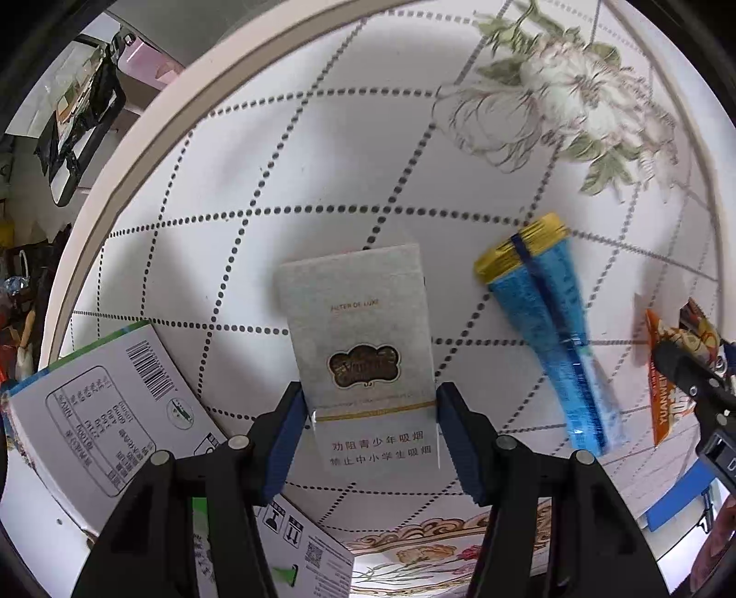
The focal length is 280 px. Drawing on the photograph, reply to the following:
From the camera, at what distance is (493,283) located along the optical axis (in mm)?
104

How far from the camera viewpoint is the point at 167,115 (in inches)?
3.57

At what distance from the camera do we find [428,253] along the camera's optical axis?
0.342 feet

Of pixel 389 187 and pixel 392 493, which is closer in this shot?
pixel 389 187

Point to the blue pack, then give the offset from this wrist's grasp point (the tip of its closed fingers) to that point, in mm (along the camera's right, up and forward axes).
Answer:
(552, 331), offset (75, 27, -31)

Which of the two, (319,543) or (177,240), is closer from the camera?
(177,240)

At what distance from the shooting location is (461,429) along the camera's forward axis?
3.24 inches

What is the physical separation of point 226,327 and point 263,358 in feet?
0.07

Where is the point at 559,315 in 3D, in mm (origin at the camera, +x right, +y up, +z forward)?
(76, -1, 96)

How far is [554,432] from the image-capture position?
0.12 meters

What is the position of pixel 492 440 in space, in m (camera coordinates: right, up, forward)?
(0.037, -0.039, 0.074)

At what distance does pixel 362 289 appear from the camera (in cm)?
10.3

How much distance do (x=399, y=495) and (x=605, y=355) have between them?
0.14 metres

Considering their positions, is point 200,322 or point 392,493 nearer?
point 200,322

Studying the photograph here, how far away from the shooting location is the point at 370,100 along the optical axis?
8.9 centimetres

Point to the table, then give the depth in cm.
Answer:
(321, 152), 9.6 cm

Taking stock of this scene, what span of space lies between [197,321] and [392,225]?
0.10 m

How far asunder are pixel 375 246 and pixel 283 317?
0.05 metres

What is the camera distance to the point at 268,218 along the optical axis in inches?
4.11
